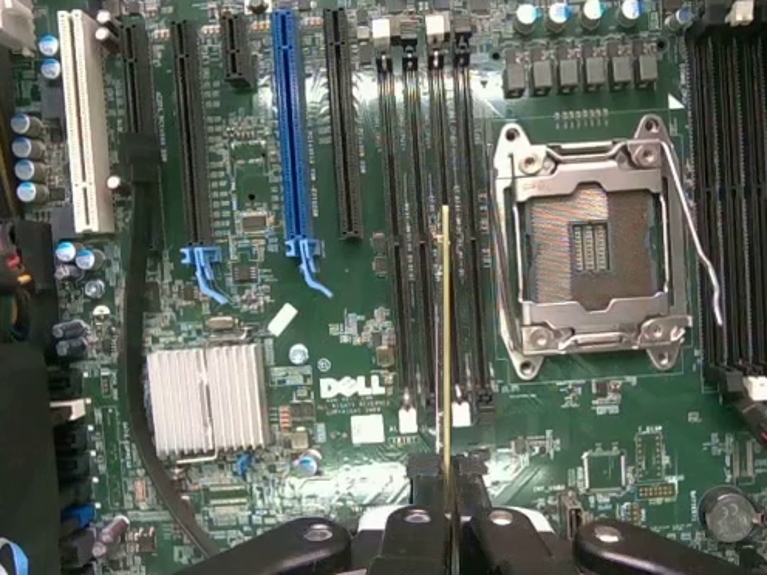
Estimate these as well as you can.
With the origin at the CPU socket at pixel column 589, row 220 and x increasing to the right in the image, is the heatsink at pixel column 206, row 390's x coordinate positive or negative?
negative
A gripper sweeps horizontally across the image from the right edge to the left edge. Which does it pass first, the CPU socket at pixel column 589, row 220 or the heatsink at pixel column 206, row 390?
the CPU socket
